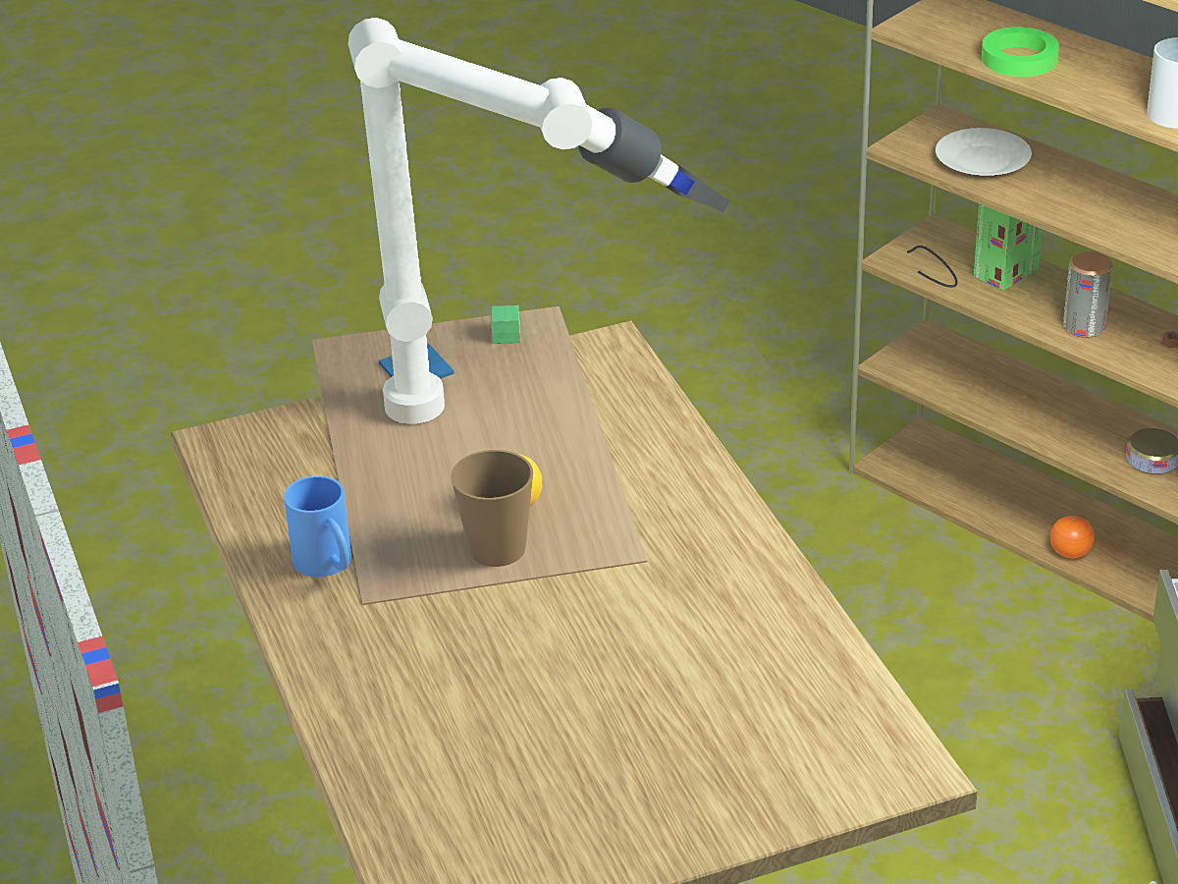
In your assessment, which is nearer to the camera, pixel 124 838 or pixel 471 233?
pixel 124 838

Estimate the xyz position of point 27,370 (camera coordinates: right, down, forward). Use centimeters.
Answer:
(-105.9, -13.4, 464.4)

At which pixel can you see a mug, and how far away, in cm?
(317, 525), 264.9 cm

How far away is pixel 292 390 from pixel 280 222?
0.606 metres

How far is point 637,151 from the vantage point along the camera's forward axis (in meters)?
2.676

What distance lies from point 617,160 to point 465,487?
0.393 m

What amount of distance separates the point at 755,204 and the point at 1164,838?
6.401 ft

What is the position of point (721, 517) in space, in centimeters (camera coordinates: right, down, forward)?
(14.8, 8.4, 275.3)

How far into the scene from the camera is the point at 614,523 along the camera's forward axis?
9.013 feet

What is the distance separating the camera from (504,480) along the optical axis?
106.50 inches

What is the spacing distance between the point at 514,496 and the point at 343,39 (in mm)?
3261

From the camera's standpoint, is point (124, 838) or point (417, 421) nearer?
point (124, 838)

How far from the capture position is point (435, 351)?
119.05 inches

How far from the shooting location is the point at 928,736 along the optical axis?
2.459 metres

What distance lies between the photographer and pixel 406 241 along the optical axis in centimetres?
277.6

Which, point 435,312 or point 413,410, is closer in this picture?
point 413,410

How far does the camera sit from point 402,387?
289.4 centimetres

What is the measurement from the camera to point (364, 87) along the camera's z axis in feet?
8.738
